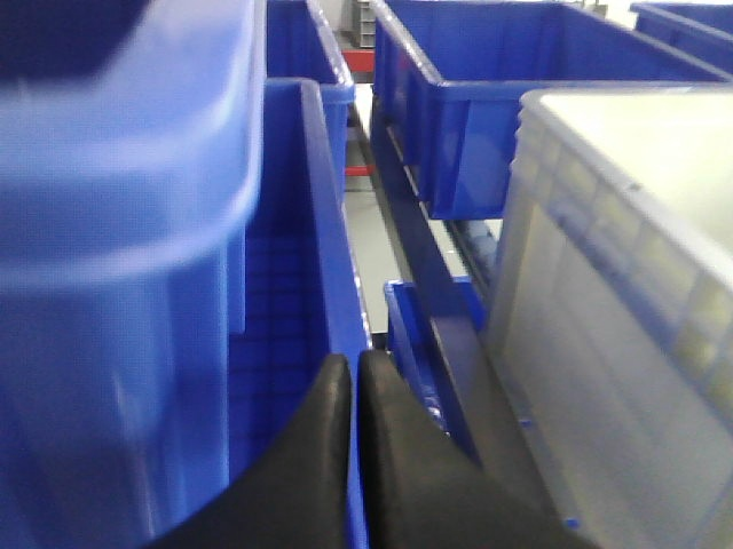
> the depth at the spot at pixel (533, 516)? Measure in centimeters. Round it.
6
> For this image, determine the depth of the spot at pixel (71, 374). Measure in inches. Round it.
5
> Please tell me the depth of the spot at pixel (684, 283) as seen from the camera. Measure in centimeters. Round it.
23
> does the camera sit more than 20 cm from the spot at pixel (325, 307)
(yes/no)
yes
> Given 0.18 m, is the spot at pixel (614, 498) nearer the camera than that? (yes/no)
no
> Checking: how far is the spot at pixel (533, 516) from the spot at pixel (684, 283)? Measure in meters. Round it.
0.20
